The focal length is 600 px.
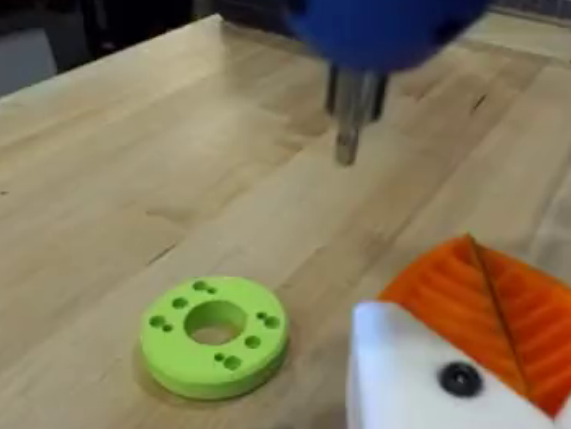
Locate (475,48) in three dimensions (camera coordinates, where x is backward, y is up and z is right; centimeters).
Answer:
(-81.2, 22.8, 26.2)

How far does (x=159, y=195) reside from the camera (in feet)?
1.686

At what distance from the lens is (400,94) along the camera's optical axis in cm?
68.8

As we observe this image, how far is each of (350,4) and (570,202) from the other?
48.4 cm

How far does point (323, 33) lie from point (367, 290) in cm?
33.3

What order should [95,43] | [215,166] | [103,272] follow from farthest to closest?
[95,43], [215,166], [103,272]

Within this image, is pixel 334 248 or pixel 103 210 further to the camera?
pixel 103 210

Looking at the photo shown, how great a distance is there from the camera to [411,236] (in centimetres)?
47.1

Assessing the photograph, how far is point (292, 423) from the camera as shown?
1.089 feet

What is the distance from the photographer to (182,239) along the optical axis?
466 millimetres

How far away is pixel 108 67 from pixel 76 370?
0.461 meters

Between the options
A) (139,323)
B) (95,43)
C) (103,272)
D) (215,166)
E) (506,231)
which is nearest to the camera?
(139,323)

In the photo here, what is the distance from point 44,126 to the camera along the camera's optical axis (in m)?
0.611

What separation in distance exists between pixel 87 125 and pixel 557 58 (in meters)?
0.603

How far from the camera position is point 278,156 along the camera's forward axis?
1.869 feet

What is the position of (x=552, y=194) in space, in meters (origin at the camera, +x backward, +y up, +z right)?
(-0.522, 0.019, 0.240)

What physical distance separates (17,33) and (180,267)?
1.339 metres

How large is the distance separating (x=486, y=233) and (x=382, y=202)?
92 millimetres

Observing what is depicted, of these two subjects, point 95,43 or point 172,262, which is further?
point 95,43

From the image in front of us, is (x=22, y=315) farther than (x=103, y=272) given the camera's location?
No

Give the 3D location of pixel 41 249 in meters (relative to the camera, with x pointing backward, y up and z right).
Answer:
(-0.456, -0.027, -0.180)

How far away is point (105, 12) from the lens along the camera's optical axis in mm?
2664

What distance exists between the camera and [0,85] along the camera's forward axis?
1550 millimetres
